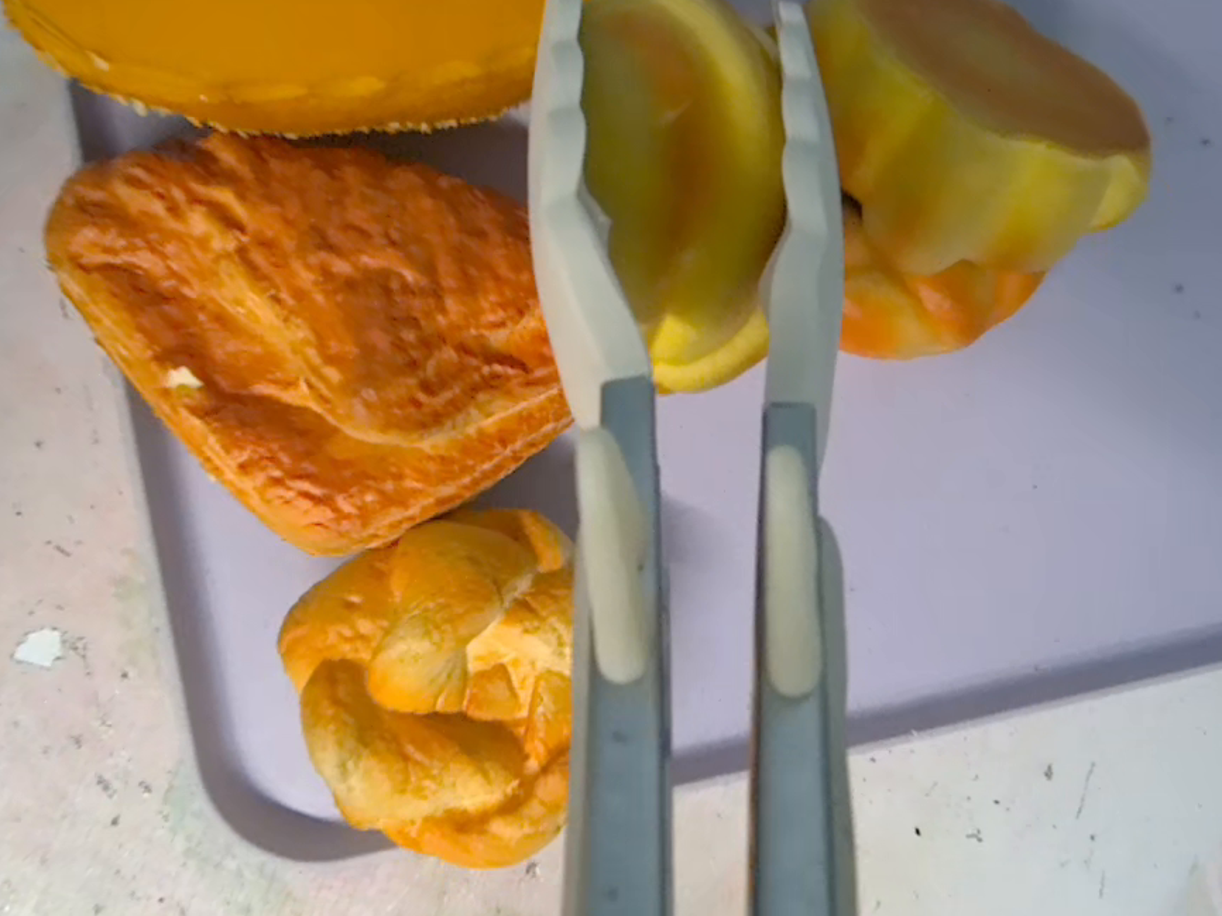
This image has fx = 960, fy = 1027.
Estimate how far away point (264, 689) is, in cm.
26.8
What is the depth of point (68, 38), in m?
0.196
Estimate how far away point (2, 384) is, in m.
0.254
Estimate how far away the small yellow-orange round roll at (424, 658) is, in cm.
22.8
